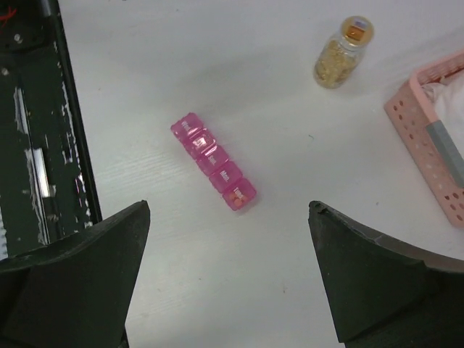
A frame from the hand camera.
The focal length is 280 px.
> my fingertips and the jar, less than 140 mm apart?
no
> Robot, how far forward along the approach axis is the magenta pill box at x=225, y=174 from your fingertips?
~149 mm
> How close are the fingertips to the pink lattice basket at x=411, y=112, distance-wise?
~320 mm
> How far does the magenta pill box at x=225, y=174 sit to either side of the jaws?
6 mm to the left
